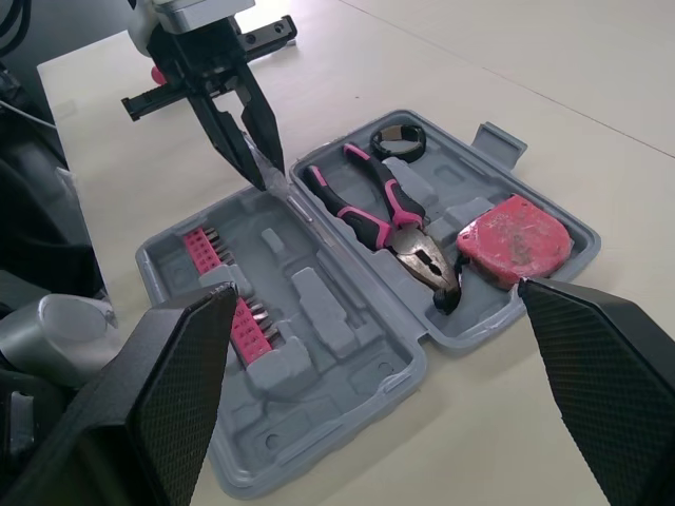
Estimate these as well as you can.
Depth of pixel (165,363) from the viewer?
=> roughly 6.4 centimetres
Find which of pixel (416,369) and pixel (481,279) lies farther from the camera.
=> pixel (481,279)
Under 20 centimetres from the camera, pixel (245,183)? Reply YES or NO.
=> NO
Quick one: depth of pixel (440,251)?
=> roughly 26.4 centimetres
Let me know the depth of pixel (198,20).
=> roughly 19.4 centimetres
